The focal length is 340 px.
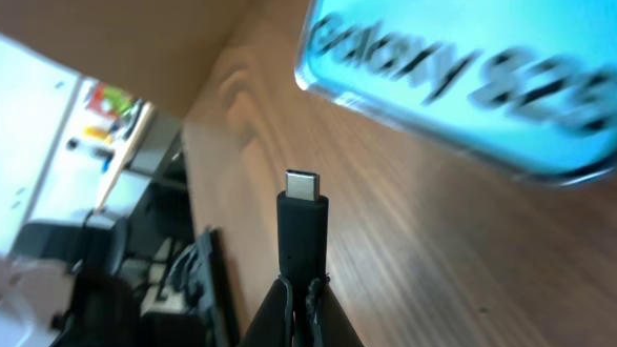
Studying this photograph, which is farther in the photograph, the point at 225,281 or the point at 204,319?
the point at 225,281

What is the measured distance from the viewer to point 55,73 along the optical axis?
2330 mm

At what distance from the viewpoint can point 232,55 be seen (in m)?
0.629

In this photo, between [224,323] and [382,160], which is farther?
[224,323]

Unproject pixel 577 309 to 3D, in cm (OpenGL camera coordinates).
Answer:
(12.0, -6.1, -15.3)

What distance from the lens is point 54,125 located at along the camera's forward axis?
2.436 m

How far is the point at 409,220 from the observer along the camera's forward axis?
0.234 meters

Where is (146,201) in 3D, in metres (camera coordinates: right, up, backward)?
(-1.150, -0.197, -2.397)

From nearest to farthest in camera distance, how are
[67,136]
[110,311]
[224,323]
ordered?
1. [110,311]
2. [224,323]
3. [67,136]

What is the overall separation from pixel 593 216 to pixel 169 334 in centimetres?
32.0

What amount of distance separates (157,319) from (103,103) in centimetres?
230.0

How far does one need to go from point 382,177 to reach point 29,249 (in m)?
2.924

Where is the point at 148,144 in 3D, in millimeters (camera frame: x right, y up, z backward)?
(-1098, 199, -2317)

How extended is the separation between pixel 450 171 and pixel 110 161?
2.604 metres

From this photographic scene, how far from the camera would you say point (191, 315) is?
0.339 metres

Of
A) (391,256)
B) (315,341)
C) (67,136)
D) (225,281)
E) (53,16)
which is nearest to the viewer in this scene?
(315,341)

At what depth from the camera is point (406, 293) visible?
0.218 m

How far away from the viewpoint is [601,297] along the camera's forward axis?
0.487 ft

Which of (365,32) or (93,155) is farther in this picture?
(93,155)

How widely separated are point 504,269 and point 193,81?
66.9cm

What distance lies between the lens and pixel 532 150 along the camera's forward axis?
5.1 centimetres

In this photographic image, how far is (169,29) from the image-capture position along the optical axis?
62.6 centimetres

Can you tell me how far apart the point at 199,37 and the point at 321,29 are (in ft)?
2.143
